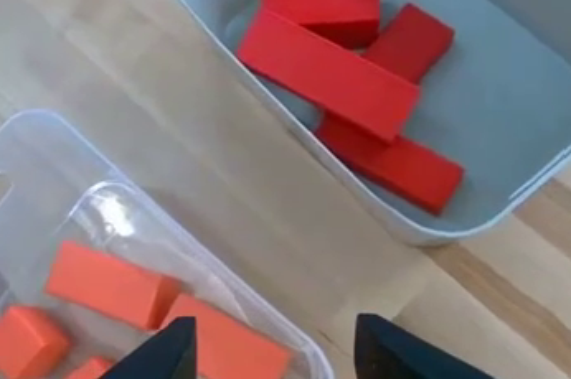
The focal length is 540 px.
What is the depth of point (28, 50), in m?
0.360
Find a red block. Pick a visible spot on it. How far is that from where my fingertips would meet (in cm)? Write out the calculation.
Where the fingertips would meet: pixel (282, 336), depth ≈ 10.9 cm
Red block: pixel (329, 2), depth ≈ 28.1 cm
Forward = object depth - fingertip depth = 28.1 - 10.9 = 17.2 cm
Right of the fingertips ≈ 4.1 cm
Down from the fingertips ≈ -14.7 cm
Straight-line distance = √(forward² + right² + down²) = √(17.2² + 4.1² + (-14.7)²) = 23.0 cm
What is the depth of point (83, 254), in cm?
28.5
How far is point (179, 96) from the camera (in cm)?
32.8
